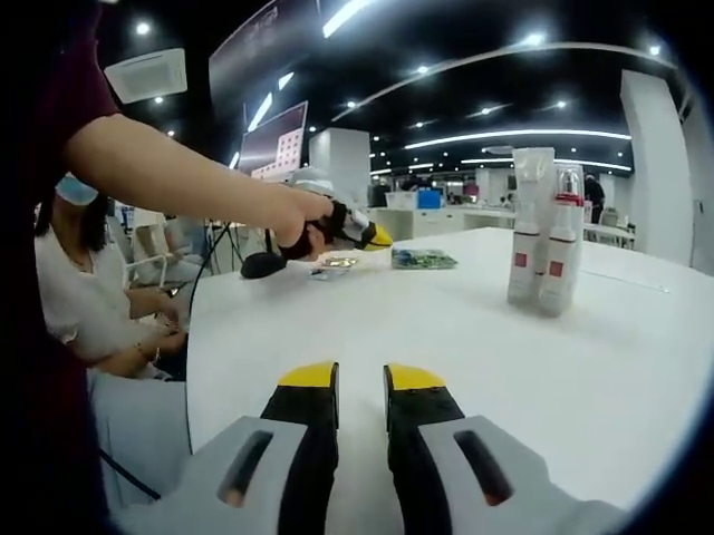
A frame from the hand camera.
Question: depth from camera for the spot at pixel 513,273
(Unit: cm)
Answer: The depth of the spot at pixel 513,273 is 22.9 cm.

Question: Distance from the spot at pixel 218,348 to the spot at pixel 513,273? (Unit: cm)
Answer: The distance of the spot at pixel 513,273 from the spot at pixel 218,348 is about 31.5 cm.

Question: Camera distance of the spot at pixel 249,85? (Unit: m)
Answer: The spot at pixel 249,85 lies at roughly 0.556 m from the camera.

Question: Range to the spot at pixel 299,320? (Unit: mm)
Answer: The estimated depth of the spot at pixel 299,320 from the camera is 237 mm.

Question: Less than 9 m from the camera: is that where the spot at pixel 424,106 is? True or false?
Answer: true

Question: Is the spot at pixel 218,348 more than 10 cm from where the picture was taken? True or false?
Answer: true

